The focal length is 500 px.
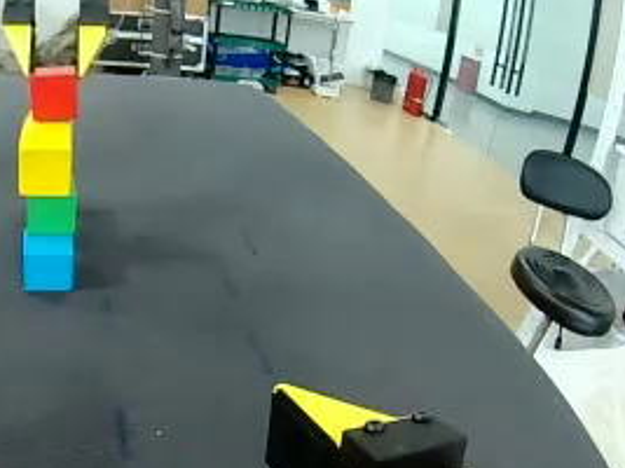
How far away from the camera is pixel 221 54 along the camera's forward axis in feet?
13.507

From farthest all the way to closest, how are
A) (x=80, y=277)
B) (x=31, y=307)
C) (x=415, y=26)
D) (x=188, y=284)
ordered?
(x=415, y=26) → (x=188, y=284) → (x=80, y=277) → (x=31, y=307)

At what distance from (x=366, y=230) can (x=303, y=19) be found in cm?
469.4

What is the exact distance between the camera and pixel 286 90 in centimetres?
451.3

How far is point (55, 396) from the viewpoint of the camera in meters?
0.206

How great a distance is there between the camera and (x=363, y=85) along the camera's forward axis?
17.846ft

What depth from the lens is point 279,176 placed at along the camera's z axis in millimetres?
514

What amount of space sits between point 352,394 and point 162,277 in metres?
0.145

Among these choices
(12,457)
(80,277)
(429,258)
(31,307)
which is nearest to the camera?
(12,457)

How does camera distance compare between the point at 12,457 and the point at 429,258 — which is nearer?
the point at 12,457

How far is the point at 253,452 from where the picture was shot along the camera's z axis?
0.715 feet

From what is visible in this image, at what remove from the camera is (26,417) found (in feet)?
0.618

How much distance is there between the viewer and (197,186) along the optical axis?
44.9 cm

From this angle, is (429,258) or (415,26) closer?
(429,258)

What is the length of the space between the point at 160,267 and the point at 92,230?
67mm

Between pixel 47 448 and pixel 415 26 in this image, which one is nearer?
pixel 47 448

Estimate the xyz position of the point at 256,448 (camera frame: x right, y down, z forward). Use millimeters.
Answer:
(-20, 101, 221)

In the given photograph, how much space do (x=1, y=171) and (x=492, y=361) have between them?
44.2cm

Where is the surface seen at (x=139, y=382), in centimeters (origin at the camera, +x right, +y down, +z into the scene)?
(-8.4, 7.7, 23.2)

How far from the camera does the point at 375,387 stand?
28.1cm

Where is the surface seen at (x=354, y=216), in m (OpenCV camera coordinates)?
(0.041, -0.016, 0.477)

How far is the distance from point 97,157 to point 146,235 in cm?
15.1

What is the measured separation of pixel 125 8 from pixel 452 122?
320.8cm
